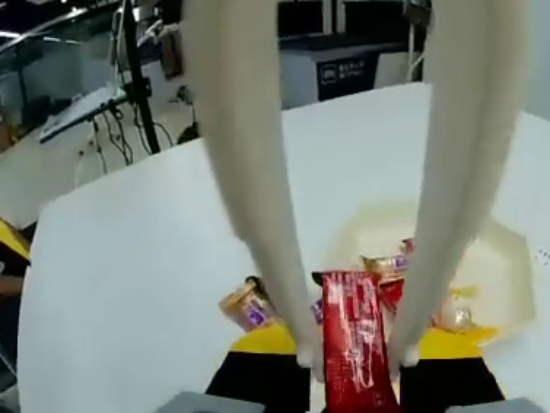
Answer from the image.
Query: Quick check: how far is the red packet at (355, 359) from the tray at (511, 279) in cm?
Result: 23.8
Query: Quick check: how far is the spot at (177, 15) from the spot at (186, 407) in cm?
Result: 291.1
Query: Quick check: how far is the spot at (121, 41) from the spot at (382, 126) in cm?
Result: 71.3
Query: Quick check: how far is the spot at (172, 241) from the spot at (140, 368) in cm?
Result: 18.2
